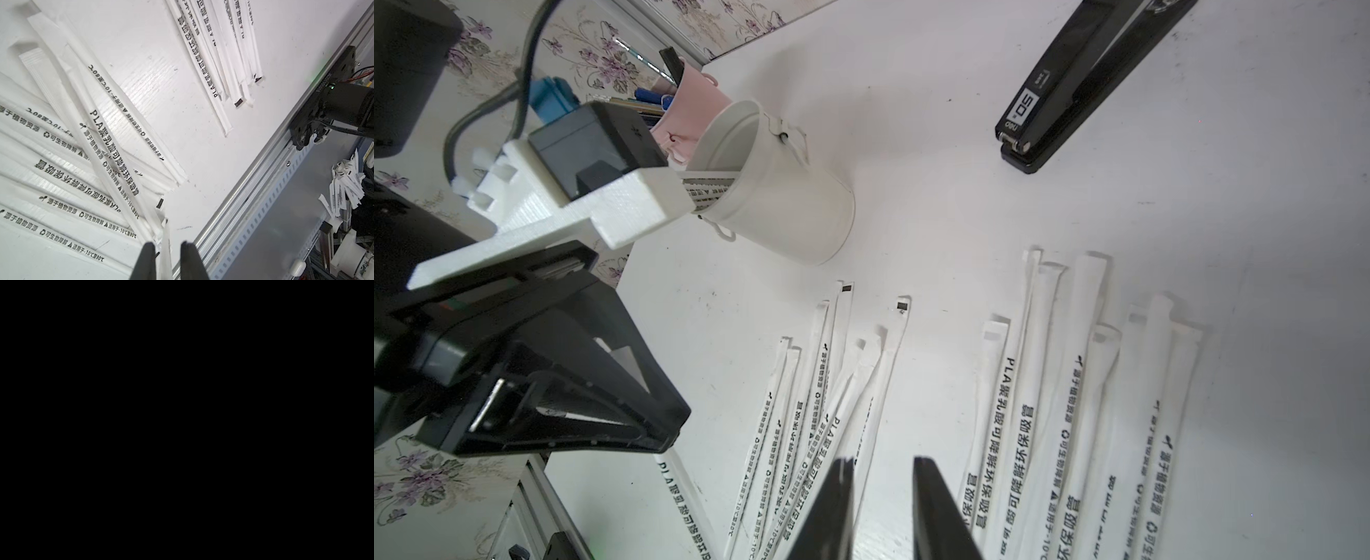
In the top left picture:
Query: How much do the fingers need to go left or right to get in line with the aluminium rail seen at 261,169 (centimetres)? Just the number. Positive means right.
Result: +13.9
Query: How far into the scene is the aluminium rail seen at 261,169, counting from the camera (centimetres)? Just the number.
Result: 38.1
